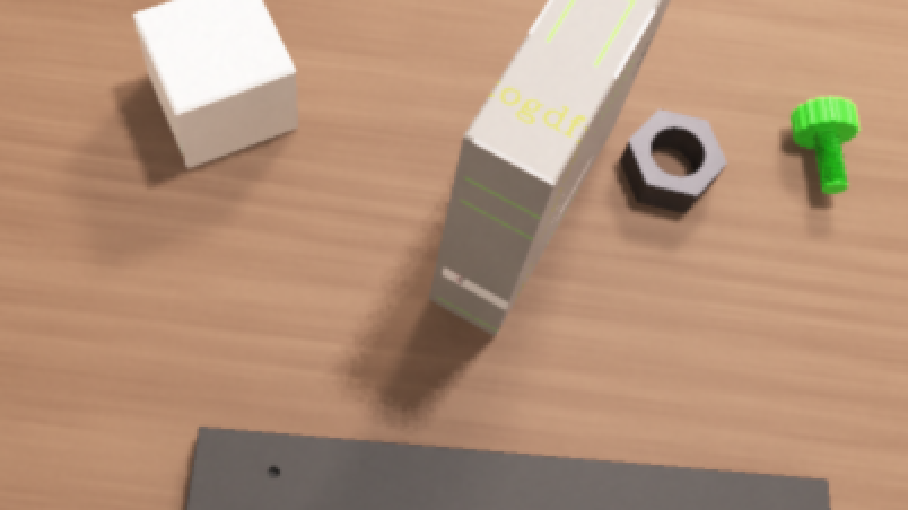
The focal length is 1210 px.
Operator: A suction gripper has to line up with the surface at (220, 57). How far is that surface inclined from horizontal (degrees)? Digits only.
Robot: 0
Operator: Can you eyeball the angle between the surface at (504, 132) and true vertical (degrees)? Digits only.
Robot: 90
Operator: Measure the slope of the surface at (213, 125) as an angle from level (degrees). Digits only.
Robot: 90
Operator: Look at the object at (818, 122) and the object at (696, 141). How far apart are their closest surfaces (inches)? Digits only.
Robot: 1.3
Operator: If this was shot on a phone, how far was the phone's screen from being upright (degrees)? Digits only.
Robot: 67
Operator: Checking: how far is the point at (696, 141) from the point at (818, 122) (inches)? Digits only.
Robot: 1.8
